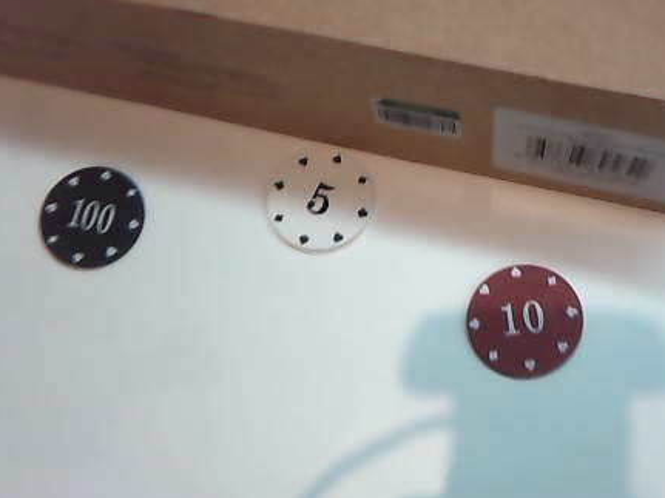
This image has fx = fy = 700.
[request] Judging by the image, how wide do you think the red chip at column 523, row 319 is? Answer in millimetres.
[reply] 40
[request] Which is closer to the camera if you compare the black chip at column 93, row 218 and the rectangular box at column 431, row 19?
[reply] rectangular box
[request] For a 60 millimeters opening, is the black chip at column 93, row 218 narrow enough?
[reply] yes
[request] the depth at the red chip at column 523, row 319? Answer in millimetres.
[reply] 236
